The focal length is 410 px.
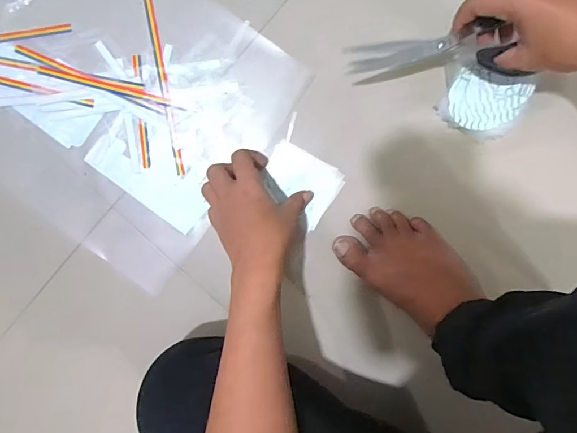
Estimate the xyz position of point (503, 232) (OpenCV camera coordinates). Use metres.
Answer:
(0.268, 0.020, 0.515)

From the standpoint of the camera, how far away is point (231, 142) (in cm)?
51.1

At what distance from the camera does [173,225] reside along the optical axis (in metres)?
0.529

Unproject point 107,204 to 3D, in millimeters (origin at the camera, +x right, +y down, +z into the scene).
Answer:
(-245, -16, 541)

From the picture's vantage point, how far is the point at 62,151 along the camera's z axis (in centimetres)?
52.2

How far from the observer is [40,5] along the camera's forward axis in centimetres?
51.0

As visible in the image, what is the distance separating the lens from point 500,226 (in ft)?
1.691

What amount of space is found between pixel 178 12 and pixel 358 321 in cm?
45.1

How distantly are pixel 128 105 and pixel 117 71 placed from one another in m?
0.044

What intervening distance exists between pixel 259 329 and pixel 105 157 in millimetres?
319

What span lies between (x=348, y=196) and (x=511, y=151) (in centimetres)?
20.3

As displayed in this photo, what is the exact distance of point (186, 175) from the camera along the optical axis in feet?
1.716

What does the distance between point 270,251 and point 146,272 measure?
0.748 feet

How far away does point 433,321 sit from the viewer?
46.1 cm

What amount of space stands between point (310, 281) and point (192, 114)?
26.3 cm

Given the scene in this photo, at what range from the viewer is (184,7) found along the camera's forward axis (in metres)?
0.498

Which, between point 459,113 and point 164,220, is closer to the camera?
point 459,113

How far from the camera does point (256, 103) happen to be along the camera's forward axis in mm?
510

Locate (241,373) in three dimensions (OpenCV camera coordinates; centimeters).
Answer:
(-4.2, 13.8, 35.7)

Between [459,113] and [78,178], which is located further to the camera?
[78,178]
